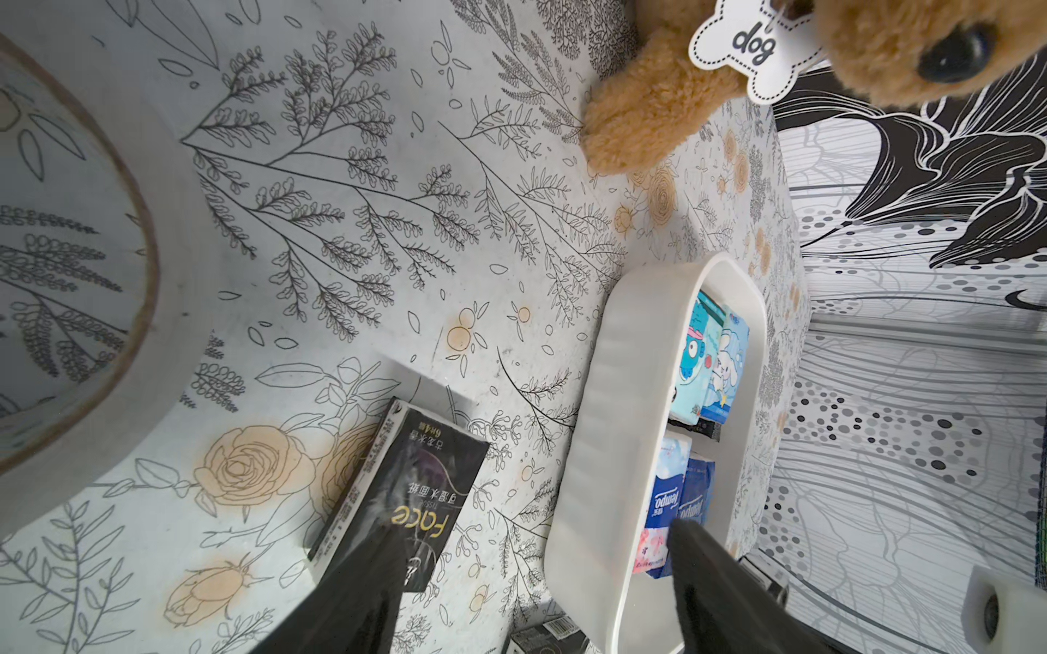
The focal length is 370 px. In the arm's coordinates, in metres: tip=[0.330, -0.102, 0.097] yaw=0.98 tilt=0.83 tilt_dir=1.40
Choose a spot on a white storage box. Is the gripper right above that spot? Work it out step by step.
White storage box: pixel (619, 605)
Where the gripper would land: (410, 451)
Offset right in the picture: about 0.086 m
Offset up in the picture: about -0.094 m
Picture right, in the arm's axes = (cos(yaw), sin(yaw)) = (cos(0.98), sin(0.98)) = (0.557, 0.830)
Picture up, in the arm's axes = (-sin(yaw), cos(yaw)) = (-0.830, 0.557)
Move = offset right * picture right + offset up * picture up = 0.086 * (0.557, 0.830) + (-0.094) * (-0.830, 0.557) = (0.126, 0.019) m
Goal = tip + move = (0.330, -0.102) + (0.126, 0.019) = (0.456, -0.083) m
Length of the move = sqrt(0.126^2 + 0.019^2) = 0.127 m
Lined up (within 0.02 m)? 0.127 >= 0.02, so no
